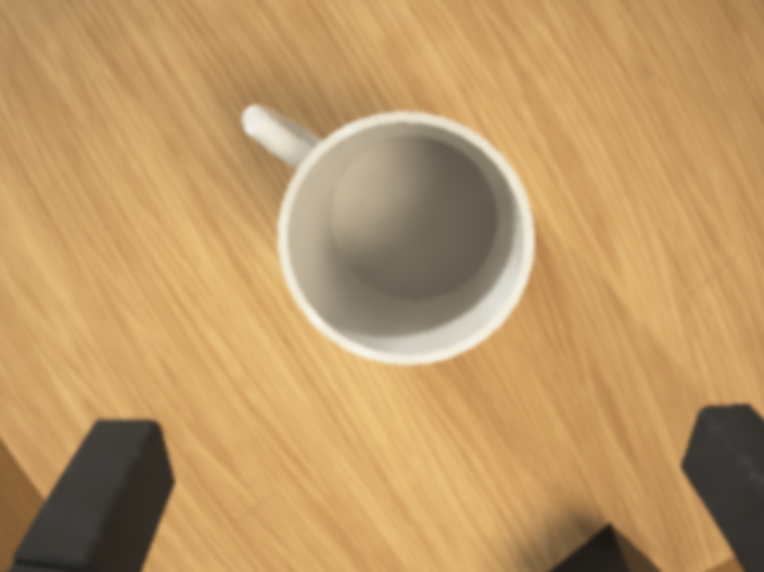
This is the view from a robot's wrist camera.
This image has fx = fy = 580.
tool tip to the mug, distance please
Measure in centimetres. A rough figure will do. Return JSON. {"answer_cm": 19}
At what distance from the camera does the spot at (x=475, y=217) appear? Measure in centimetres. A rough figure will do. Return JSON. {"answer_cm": 25}
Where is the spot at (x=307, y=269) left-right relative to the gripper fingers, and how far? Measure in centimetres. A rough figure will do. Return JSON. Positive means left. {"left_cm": 3}
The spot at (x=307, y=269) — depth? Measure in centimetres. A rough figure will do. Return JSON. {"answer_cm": 20}
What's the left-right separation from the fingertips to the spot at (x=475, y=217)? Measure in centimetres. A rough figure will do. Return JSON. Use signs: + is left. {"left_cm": -4}
